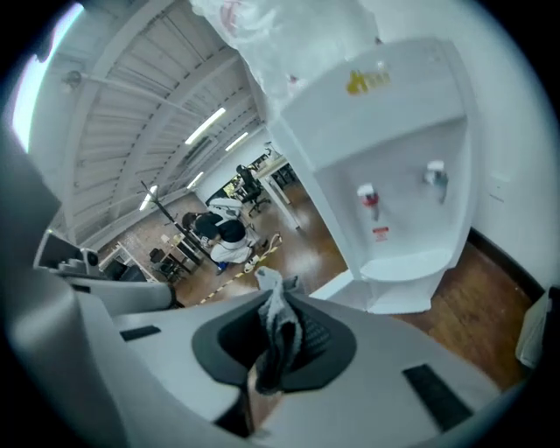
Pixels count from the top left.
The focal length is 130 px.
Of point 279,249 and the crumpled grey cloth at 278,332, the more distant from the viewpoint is point 279,249.
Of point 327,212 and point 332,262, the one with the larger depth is point 332,262.
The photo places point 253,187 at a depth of 3165 mm.
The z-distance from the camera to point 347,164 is 176 mm.
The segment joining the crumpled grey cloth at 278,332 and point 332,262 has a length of 1051 mm.
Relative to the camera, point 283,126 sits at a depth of 167 mm.
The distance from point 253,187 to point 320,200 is 3109 mm.
